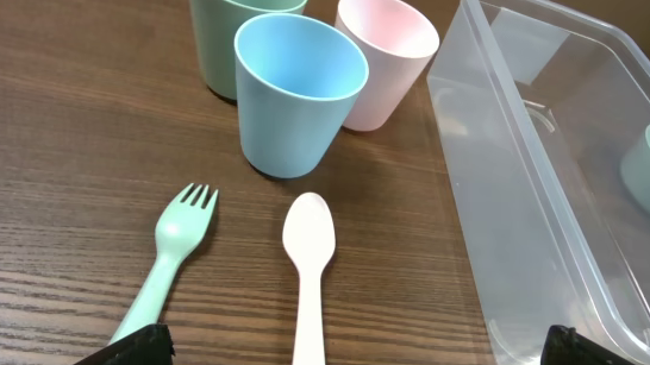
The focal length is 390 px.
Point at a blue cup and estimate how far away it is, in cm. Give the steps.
Position in the image: (301, 63)
Edges: (299, 16), (306, 172)
Size in the image = sqrt((306 - 299)^2 + (172 - 16)^2) = 156 px
Real size ≈ 9.8 cm
Depth = focal length * real size / size in the image = 390 * 9.8 / 156 = 24.5 cm
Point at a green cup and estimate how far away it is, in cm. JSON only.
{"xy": [222, 10], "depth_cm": 22.6}
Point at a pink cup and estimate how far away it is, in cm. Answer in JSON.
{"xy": [386, 26], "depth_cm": 30.3}
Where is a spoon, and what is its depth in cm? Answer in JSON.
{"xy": [308, 228], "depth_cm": 24.4}
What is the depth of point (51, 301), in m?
0.183
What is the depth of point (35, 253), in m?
0.192
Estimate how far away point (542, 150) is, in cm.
21.3
